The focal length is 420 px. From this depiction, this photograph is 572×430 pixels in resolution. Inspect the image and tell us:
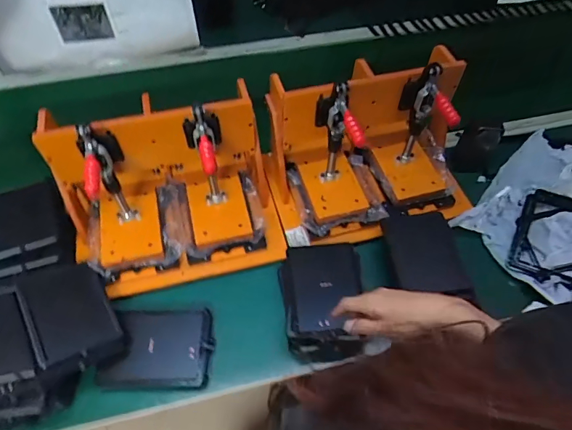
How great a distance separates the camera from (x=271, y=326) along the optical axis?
0.764 metres

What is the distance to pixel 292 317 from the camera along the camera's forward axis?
67.5cm

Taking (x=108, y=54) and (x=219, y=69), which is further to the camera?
(x=219, y=69)

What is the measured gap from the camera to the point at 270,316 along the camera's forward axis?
77.1cm

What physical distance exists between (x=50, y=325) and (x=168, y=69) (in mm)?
737

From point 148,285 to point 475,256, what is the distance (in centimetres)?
60.3

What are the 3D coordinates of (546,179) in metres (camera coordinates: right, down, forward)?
(0.509, -0.069, 0.817)

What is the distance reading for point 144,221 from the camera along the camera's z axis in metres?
0.757

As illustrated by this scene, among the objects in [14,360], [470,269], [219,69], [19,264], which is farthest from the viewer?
[219,69]

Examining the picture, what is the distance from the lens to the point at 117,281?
73.5 cm

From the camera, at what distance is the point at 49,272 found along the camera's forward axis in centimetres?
68.5

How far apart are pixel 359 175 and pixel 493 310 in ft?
1.113

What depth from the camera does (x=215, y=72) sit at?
1140 millimetres

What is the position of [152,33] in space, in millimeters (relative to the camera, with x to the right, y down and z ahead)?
(-197, -267, 614)

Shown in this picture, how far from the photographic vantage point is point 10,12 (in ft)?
1.901

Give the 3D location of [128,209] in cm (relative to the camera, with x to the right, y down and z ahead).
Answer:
(-27.8, -1.0, 73.8)

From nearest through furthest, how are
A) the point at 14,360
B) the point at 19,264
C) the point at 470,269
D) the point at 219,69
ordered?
1. the point at 14,360
2. the point at 19,264
3. the point at 470,269
4. the point at 219,69

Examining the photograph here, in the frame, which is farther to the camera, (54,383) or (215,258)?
(215,258)

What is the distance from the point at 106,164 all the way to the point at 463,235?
0.644 meters

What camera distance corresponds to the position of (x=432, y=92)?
673 millimetres

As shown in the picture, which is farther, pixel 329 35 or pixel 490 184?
pixel 329 35

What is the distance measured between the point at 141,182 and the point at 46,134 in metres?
0.216

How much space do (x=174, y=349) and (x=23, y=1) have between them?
0.541 m
